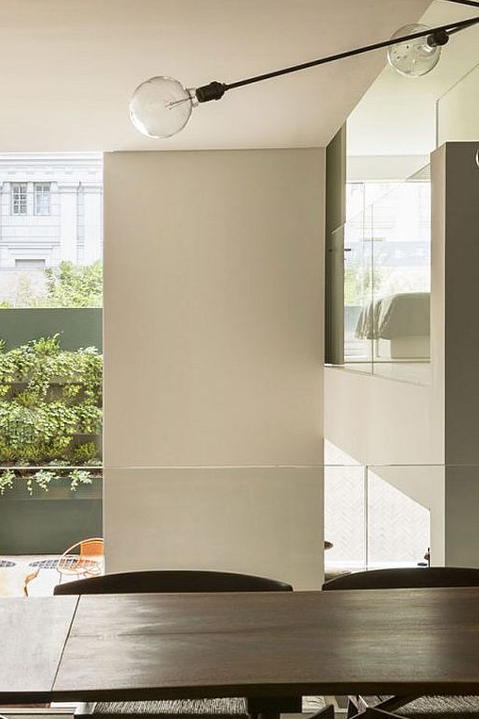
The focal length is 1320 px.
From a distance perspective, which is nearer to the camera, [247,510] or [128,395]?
[247,510]

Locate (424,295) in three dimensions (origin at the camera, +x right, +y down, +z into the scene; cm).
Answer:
(82, -28, 608)

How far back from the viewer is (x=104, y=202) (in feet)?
28.3

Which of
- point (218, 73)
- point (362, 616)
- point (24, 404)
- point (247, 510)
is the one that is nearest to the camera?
point (362, 616)

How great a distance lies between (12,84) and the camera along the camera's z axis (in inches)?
253

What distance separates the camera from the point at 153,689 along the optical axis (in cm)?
226

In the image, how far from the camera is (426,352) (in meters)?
5.99

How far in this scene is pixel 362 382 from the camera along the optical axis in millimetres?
7710

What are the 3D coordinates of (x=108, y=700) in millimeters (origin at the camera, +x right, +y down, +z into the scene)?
(-224, 590, 2243)

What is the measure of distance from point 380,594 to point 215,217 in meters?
5.54

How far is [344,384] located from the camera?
843 centimetres

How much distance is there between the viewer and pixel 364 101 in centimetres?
1136

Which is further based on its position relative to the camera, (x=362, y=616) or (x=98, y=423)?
(x=98, y=423)

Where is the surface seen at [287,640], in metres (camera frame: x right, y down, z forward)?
(0.10, 0.57, 2.68)

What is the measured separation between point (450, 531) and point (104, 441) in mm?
3741

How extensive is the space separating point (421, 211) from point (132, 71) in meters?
1.46

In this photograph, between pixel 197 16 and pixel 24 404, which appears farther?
pixel 24 404

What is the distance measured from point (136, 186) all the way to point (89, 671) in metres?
6.40

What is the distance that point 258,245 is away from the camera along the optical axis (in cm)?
859

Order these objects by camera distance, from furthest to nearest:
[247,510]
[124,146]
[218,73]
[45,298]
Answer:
[45,298], [124,146], [218,73], [247,510]

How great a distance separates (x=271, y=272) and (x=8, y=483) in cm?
685

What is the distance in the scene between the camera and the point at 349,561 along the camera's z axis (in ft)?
17.0

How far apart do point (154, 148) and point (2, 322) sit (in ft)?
27.0
